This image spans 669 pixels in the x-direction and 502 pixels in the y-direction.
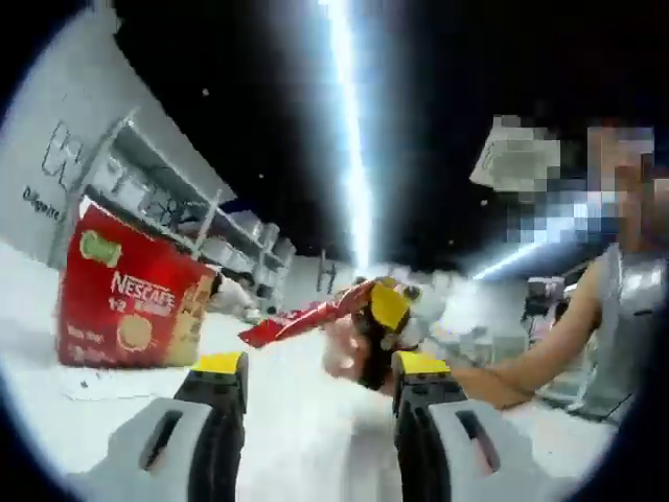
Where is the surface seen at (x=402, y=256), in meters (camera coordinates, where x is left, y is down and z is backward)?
(-1.695, 0.049, -4.729)

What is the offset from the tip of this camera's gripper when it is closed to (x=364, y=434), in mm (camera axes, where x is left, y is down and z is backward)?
(-46, 160, -68)

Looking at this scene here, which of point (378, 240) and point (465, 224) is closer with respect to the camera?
point (465, 224)

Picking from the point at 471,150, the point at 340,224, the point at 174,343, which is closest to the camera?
the point at 174,343

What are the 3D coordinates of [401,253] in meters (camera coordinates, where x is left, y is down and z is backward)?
(-1.614, -0.020, -4.570)

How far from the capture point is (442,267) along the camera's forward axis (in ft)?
15.41

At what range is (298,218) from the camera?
4032mm

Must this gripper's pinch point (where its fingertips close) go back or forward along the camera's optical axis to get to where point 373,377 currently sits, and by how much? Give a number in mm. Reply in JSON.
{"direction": "forward", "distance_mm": 79}

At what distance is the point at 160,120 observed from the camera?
1.68 metres

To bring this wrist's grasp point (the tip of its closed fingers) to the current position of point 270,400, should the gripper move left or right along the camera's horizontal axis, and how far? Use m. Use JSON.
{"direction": "left", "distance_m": 0.076}

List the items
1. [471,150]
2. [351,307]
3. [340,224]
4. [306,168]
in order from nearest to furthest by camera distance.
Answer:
[351,307] → [471,150] → [306,168] → [340,224]

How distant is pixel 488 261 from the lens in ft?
12.53

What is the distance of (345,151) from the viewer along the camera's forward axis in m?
2.22

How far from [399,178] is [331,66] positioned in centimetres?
155.5

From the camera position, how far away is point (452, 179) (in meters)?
2.17

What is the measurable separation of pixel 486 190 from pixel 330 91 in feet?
6.86

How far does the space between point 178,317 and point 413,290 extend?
1.074 ft

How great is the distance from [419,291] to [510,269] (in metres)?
5.41

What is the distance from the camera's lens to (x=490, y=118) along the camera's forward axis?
122.3cm

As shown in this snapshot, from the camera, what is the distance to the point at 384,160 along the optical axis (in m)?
2.23

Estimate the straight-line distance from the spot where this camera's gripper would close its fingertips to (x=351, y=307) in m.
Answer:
0.03

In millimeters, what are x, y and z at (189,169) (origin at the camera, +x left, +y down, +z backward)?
(1858, -1145, -2417)

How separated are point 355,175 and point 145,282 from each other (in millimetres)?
2553

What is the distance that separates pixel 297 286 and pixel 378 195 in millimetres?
2740

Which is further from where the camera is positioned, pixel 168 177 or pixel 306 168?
pixel 306 168

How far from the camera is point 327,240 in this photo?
471.7cm
